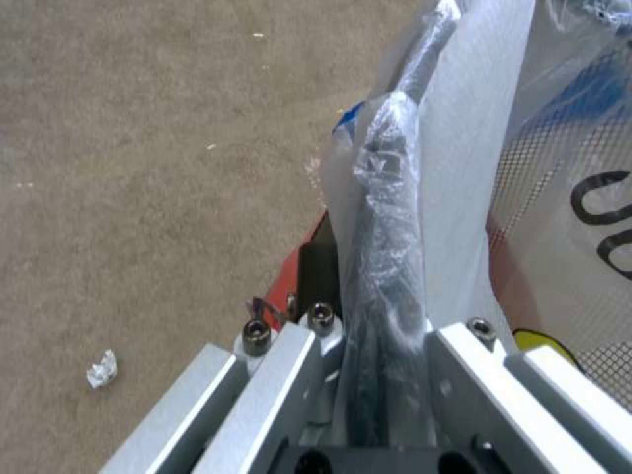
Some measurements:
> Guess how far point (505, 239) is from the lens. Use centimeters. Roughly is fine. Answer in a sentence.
Measured from the camera, point (505, 239) is 21 cm away.
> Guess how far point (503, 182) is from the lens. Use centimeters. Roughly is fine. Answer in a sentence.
Measured from the camera, point (503, 182) is 20 cm away.
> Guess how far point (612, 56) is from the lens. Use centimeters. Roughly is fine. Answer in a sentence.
Measured from the camera, point (612, 56) is 15 cm away.
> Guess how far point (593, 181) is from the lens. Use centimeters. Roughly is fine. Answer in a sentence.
Measured from the camera, point (593, 181) is 17 cm away.
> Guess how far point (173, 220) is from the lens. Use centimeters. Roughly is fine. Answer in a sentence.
Measured from the camera, point (173, 220) is 48 cm away.
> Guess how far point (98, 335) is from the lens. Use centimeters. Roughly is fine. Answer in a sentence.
Measured from the camera, point (98, 335) is 39 cm away.
